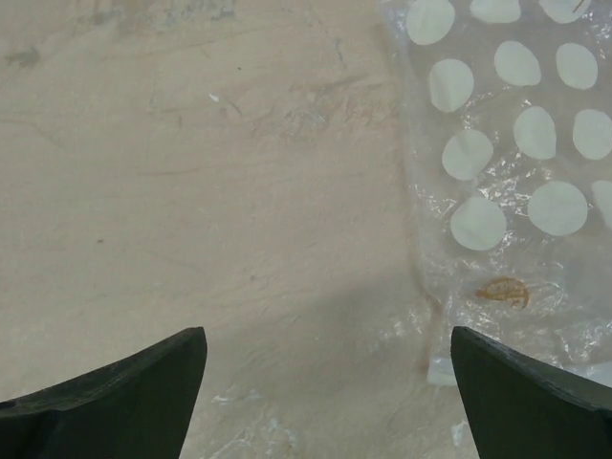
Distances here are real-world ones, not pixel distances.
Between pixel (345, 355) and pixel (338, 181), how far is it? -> roughly 103 mm
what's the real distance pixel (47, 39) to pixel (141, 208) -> 147 mm or so.
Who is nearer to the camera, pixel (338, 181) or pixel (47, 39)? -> Pixel (338, 181) sits closer.
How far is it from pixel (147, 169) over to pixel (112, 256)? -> About 57 mm, straight-line.
